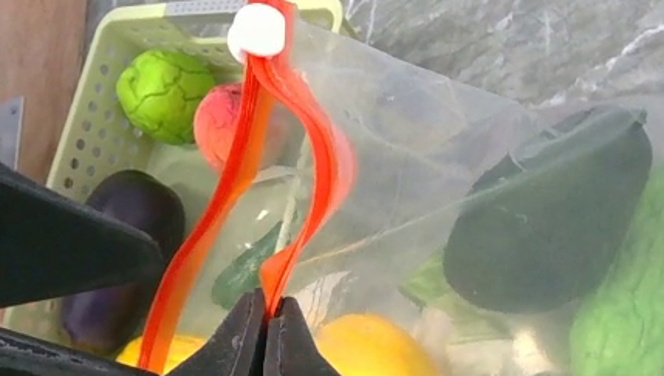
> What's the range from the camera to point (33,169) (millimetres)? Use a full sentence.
In camera coordinates, point (33,169) has a depth of 593 mm.
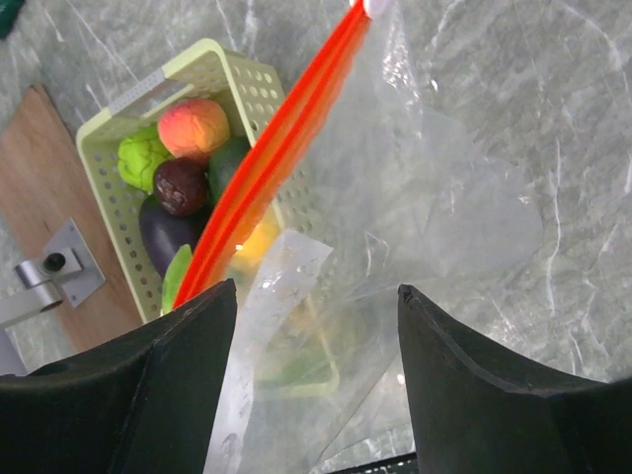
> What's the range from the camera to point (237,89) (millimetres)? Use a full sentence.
In camera coordinates, point (237,89) has a depth of 326 mm.
